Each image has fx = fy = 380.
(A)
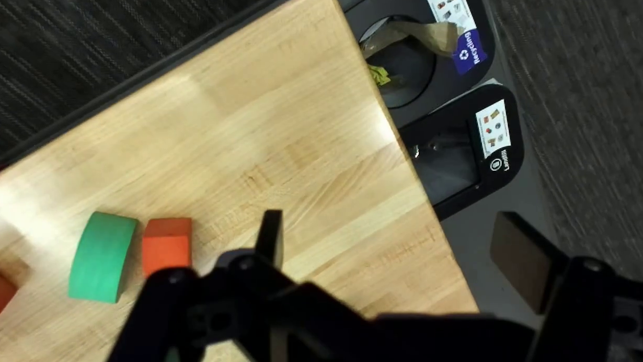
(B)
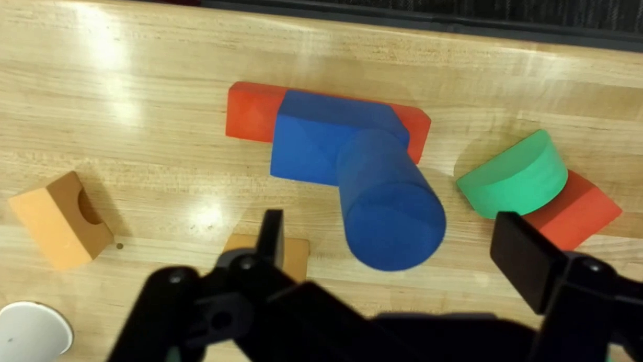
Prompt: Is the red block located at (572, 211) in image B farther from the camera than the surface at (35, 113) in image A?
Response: No.

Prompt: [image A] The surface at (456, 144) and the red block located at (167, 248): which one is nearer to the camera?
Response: red block located at (167, 248)

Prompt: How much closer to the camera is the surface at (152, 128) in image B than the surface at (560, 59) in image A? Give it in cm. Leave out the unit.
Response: 127.3

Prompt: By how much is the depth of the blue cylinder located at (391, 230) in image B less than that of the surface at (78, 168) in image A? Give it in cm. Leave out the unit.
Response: 17.6

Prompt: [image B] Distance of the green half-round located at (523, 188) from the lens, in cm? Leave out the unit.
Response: 29.3

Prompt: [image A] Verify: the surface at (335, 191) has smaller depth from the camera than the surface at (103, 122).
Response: No.

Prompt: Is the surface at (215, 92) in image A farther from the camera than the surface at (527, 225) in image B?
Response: Yes.

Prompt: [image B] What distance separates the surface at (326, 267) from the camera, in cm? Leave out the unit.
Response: 37.6

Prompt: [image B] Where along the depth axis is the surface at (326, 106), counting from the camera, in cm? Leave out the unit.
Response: 24.0

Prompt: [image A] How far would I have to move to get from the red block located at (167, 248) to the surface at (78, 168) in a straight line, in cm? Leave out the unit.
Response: 9.9

